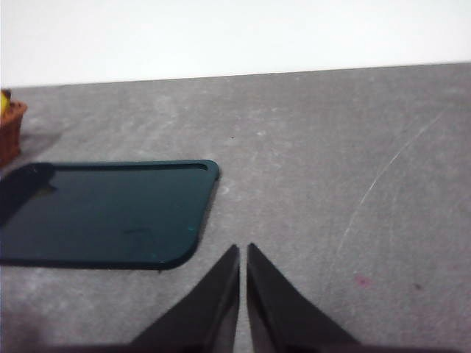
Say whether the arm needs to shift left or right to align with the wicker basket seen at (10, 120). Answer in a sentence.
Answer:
The side of the gripper that the wicker basket seen at (10, 120) is on is the left.
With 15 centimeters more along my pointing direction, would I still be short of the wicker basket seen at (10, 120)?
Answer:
Yes.
